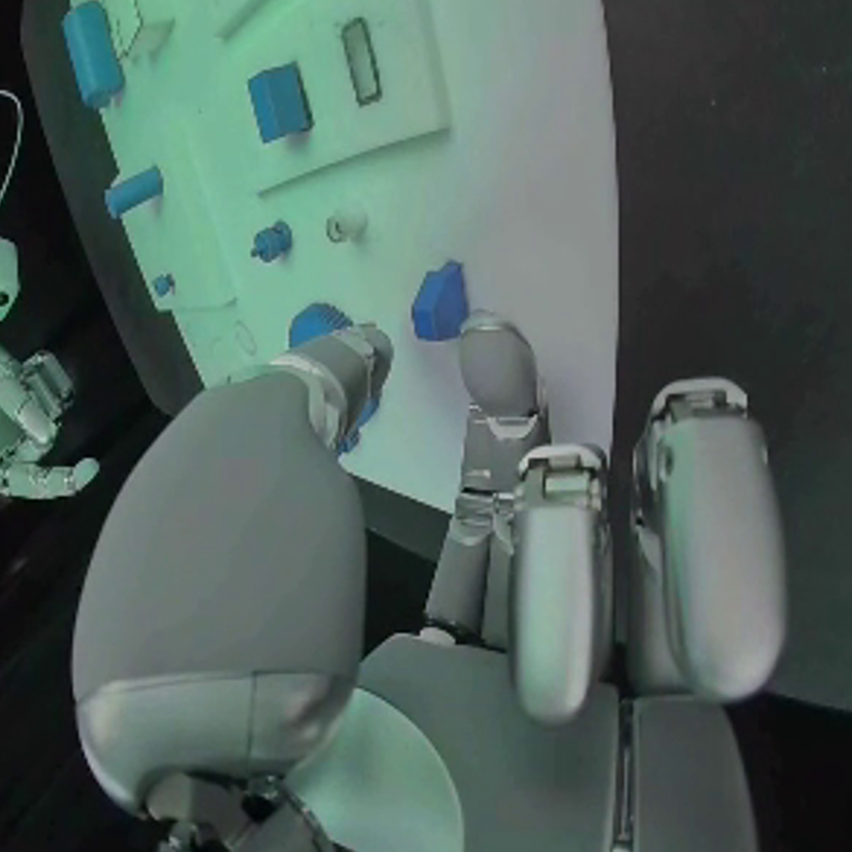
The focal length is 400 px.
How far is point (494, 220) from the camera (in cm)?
12.9
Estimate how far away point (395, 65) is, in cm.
11.1
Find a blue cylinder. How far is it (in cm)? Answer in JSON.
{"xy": [147, 185], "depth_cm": 20.6}
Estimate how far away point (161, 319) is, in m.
0.362
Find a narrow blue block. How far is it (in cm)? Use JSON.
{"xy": [278, 97], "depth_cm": 12.6}
